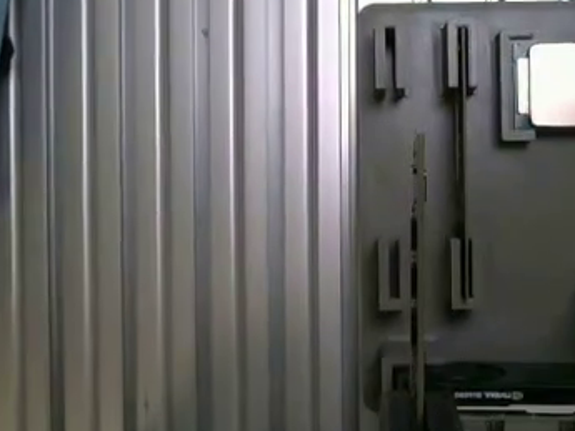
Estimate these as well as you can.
Relative to the camera, the point at [20, 122] sits at a depth of 37.2 centimetres.
In camera coordinates, the point at [110, 52] has a depth of 36.8 centimetres.
In this image, the depth of the silver processor at pixel [565, 85] is roughly 31.9 centimetres.
The grey fixture plate at pixel [547, 248] lies at roughly 33.3 centimetres from the camera.
The distance from the camera to the point at [450, 99] comes out to 33.9 centimetres.
From where the picture was taken, the point at [17, 255] is about 37.1 centimetres away.
Measured from the camera, the point at [17, 428] is 36.9 centimetres away.
